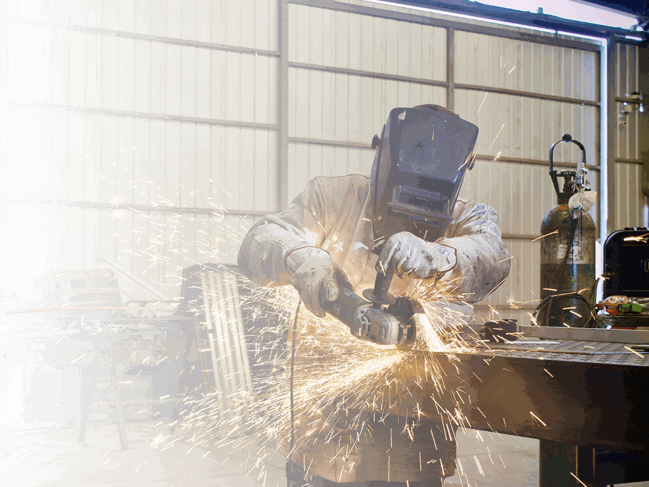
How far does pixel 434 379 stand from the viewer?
1.22m

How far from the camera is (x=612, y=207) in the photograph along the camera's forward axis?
30.8 ft

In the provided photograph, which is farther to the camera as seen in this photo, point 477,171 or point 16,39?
point 477,171

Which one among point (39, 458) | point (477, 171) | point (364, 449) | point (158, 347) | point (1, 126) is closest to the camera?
point (364, 449)

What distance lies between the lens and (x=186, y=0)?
7593mm

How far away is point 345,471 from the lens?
1.53m

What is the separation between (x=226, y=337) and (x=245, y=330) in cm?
19

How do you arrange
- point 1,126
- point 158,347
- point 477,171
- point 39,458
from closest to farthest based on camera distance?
1. point 39,458
2. point 158,347
3. point 1,126
4. point 477,171

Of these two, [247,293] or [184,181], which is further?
[184,181]

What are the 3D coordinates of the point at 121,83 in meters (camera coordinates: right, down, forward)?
(-2.47, -1.94, 7.29)

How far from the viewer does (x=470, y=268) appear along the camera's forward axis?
4.63 feet

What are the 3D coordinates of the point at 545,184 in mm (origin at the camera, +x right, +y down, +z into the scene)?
(3460, -916, 9316)

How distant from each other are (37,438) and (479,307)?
595 centimetres

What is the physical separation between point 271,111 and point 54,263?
328cm

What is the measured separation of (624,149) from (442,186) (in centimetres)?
953

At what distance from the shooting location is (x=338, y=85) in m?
8.28

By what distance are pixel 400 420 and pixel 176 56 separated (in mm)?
6929

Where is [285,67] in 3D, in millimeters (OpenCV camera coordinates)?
(-523, -2330, 7932)

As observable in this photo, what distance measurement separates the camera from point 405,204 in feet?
4.55

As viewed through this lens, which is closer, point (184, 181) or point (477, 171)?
point (184, 181)

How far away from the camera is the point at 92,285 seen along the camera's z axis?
19.5ft

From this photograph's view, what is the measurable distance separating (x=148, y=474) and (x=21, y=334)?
1410 mm

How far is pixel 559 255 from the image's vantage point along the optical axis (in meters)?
5.98
